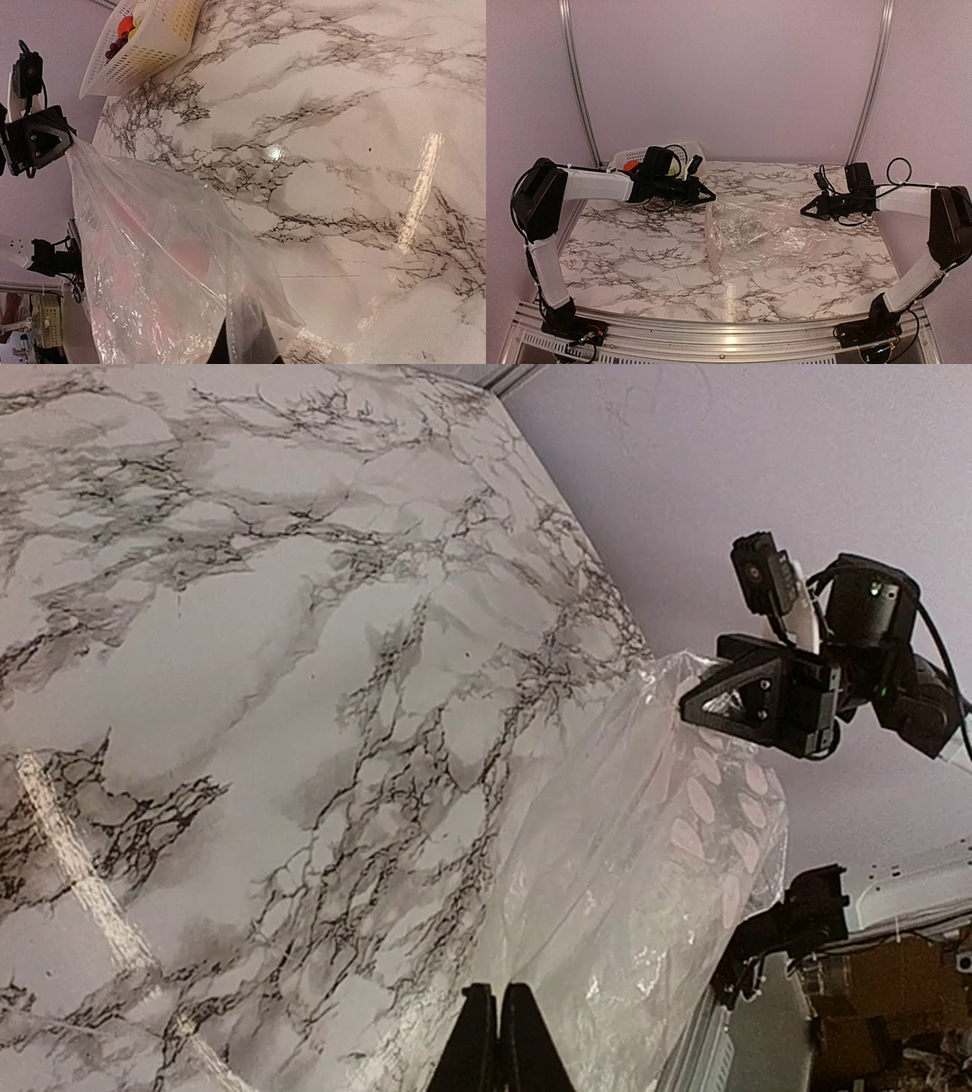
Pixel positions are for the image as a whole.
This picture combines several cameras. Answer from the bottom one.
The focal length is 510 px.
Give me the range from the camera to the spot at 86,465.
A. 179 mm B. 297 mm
A. 179 mm
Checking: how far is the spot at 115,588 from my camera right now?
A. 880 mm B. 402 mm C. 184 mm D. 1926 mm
C. 184 mm
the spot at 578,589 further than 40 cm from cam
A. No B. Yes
B. Yes
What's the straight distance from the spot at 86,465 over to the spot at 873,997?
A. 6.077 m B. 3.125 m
B. 3.125 m
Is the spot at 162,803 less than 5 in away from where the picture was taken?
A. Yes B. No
B. No
